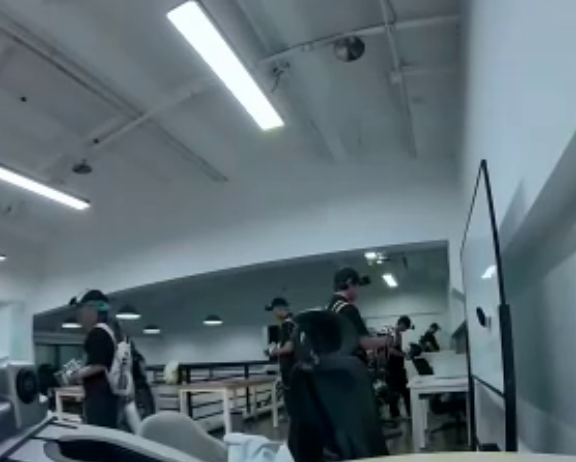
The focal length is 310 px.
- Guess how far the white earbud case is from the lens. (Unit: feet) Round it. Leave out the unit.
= not in view
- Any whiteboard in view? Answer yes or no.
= yes
